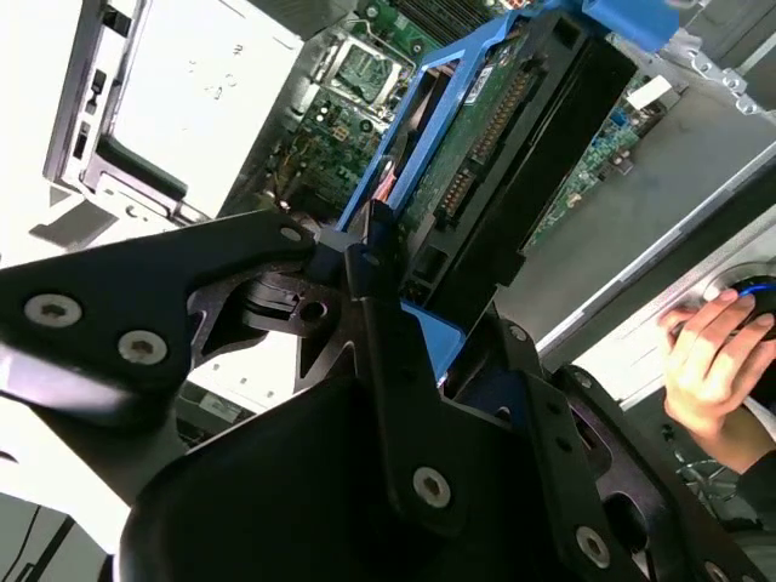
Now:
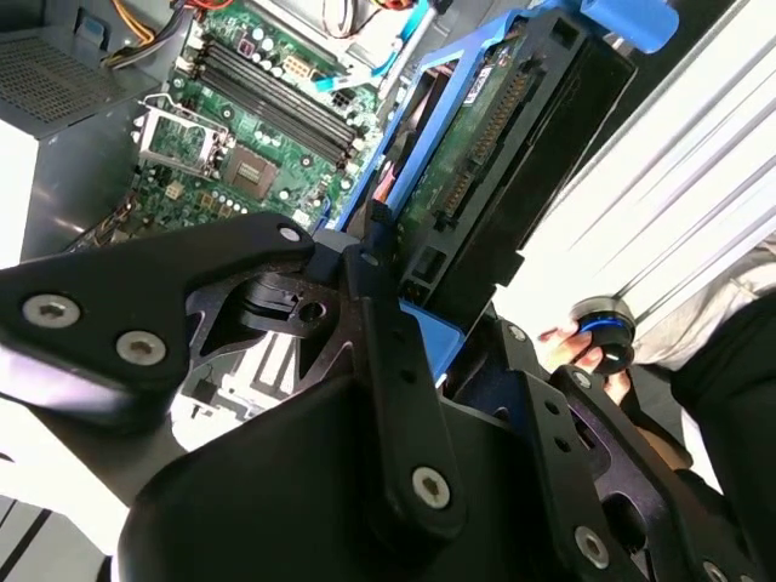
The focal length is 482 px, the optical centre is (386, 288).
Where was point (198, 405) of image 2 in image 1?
hidden
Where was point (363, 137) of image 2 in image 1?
hidden
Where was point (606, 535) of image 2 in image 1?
on the gripper
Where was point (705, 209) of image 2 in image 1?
out of view
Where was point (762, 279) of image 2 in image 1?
out of view
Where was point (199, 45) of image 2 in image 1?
out of view
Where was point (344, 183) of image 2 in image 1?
hidden
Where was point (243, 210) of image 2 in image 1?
hidden
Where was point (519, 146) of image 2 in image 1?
moved
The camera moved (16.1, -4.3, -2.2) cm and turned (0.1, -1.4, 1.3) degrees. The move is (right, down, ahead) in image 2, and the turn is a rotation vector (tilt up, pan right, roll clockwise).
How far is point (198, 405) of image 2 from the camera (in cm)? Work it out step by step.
Same point in image 1: hidden, so can't triangulate
Estimated depth ≈ 37.0 cm
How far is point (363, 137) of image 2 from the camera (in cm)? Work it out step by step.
Same point in image 1: hidden, so can't triangulate
Estimated depth ≈ 39.1 cm
